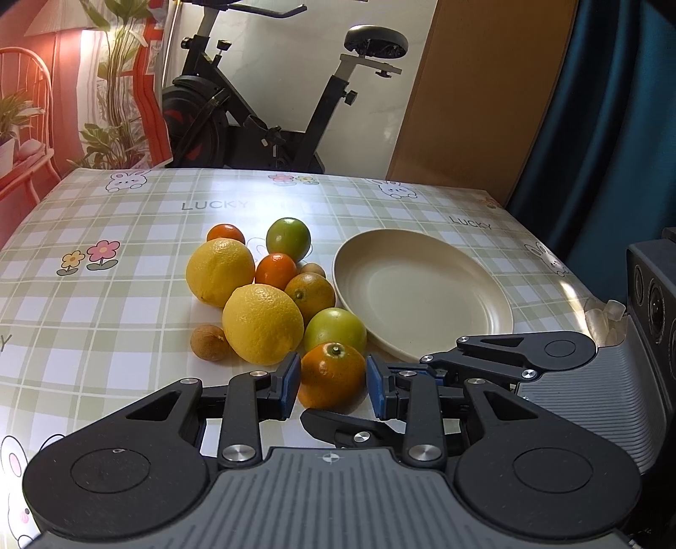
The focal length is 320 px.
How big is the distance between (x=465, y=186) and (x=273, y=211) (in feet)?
1.717

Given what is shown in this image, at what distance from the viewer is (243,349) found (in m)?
0.202

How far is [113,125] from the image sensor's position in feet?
2.538

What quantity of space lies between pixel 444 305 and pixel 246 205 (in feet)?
0.907

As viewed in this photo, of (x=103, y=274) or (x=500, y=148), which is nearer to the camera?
(x=103, y=274)

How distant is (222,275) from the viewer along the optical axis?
0.231m

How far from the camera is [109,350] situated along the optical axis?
203 millimetres

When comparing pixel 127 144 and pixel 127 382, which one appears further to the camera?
pixel 127 144

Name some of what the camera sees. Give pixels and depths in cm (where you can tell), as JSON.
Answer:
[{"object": "brown fruit", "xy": [208, 343], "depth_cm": 20.8}, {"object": "checked tablecloth", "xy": [106, 317], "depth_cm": 22.4}, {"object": "dark curtain", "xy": [613, 127]}, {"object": "exercise bike", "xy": [237, 101], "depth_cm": 96.8}, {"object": "cream plate", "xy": [423, 296], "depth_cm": 32.2}]

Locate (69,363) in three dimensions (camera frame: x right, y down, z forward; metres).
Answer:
(-0.209, 0.062, 0.181)

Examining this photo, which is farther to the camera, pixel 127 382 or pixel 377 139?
pixel 377 139

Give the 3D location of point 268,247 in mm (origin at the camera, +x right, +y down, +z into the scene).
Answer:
(-62, -37, 305)

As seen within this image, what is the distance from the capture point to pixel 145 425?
62mm

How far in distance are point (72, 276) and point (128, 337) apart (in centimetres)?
11.6

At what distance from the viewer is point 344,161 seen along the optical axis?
1.374 meters

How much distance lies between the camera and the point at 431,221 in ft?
1.540

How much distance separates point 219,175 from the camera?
459 millimetres

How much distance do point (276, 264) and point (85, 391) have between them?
0.192 metres
